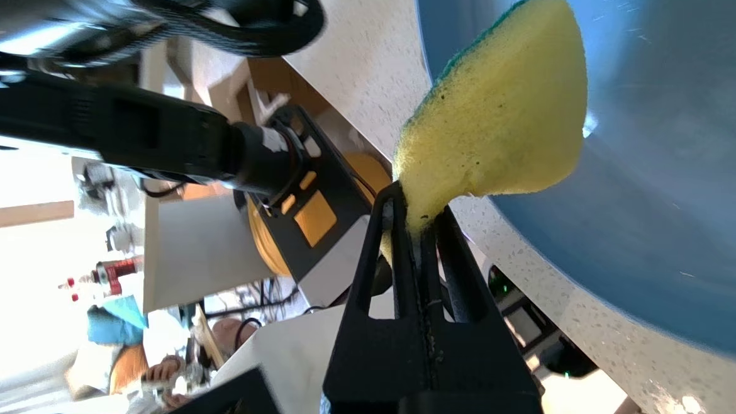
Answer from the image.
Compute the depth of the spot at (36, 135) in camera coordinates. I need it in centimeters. About 32.1 centimeters
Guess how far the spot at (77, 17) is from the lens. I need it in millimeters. About 162 millimeters
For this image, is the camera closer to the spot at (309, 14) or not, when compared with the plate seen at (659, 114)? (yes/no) Yes
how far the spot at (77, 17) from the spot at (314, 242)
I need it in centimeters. About 37.9 centimeters
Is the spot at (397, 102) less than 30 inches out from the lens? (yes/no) Yes
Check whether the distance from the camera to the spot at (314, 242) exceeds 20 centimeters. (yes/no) Yes
